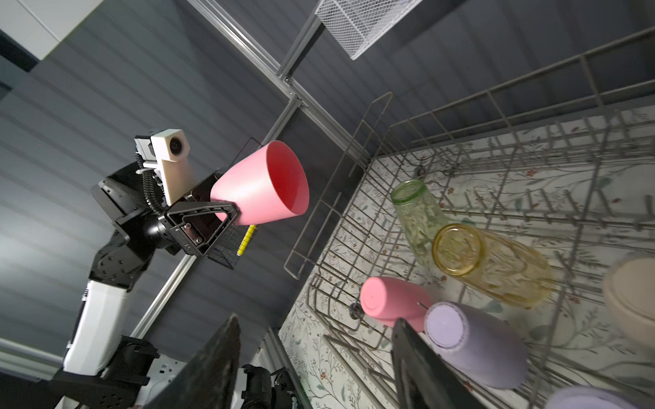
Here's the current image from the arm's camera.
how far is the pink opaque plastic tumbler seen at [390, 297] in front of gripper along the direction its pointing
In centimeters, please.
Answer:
18.9
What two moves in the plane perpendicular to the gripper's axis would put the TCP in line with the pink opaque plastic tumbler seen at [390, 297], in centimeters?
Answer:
right 11.7, then down 19.8
